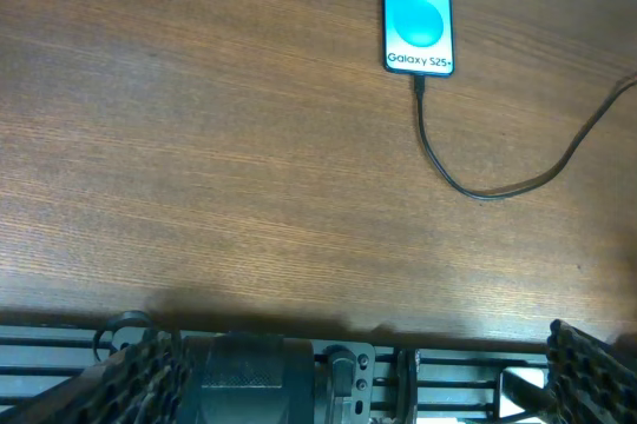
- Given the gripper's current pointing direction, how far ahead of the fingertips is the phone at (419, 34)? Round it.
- Around 37 centimetres.
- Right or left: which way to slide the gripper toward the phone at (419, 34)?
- Right.
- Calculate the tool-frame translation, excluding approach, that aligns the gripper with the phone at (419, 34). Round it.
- 5 centimetres right; 6 centimetres up.
